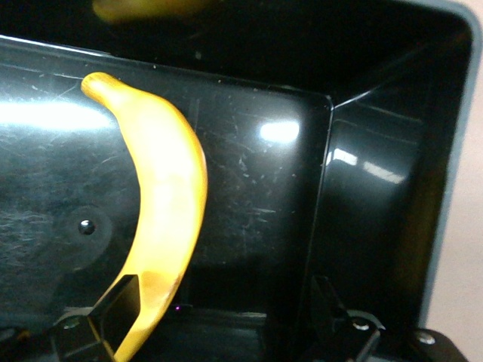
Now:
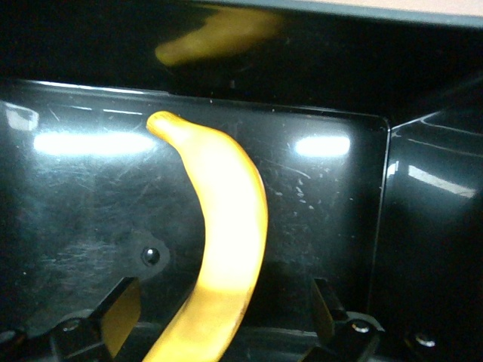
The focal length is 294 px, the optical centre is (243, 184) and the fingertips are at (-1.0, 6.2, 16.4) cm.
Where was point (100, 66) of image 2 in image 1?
[29, 15]
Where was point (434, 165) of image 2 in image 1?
[366, 147]
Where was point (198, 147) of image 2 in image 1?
[135, 112]
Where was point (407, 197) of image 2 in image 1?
[343, 177]
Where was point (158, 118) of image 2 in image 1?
[93, 79]
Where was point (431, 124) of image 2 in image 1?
[365, 104]
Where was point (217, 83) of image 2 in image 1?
[161, 47]
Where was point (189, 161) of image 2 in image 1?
[125, 127]
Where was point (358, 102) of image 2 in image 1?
[303, 78]
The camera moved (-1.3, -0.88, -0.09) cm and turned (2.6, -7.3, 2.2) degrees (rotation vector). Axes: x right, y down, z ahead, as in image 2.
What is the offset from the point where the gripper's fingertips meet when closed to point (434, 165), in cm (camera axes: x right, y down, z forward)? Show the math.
Same point in image 1: (366, 147)
Lens distortion: small
Corrected for the turn = (366, 147) rotated by (-2.6, 7.3, -2.2) degrees = (411, 153)
Shift in x = 411 - 434 = -23 px
Pixels from centre = 411 - 243 = 168 px
Depth = (focal length * move right - pixels from centre * move ahead) / shift = (294 * (-1.3) - 168 * (-0.09)) / (-23) = (-382.2 - (-15.12)) / (-23) = -367.08 / (-23) = 16.0 cm
Right of the camera = (x - centre x) * depth / focal length = (434 - 243) * 16.0 / 294 = 10.4 cm
Down from the camera = (y - centre y) * depth / focal length = (165 - 184) * 16.0 / 294 = -1.0 cm
From the fingertips = (right, down, depth) - fingertips = (10.4, -1.0, 16.0) - (-1.0, 6.2, 16.4) = (11.4, -7.2, -0.4) cm
Between the fingers? no
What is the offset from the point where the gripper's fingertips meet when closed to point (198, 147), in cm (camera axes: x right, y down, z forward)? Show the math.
Same point in image 1: (135, 112)
Lens distortion: small
Corrected for the turn = (135, 112) rotated by (-2.6, 7.3, -2.2) degrees = (174, 132)
Shift in x = 174 - 198 = -24 px
Pixels from centre = 174 - 243 = -69 px
Depth = (focal length * move right - pixels from centre * move ahead) / shift = (294 * (-1.3) - (-69) * (-0.09)) / (-24) = (-382.2 - 6.21) / (-24) = -388.41 / (-24) = 16.2 cm
Right of the camera = (x - centre x) * depth / focal length = (198 - 243) * 16.2 / 294 = -2.5 cm
Down from the camera = (y - centre y) * depth / focal length = (147 - 184) * 16.2 / 294 = -2.0 cm
From the fingertips = (right, down, depth) - fingertips = (-2.5, -2.0, 16.2) - (-1.0, 6.2, 16.4) = (-1.5, -8.2, -0.2) cm
Between the fingers? no
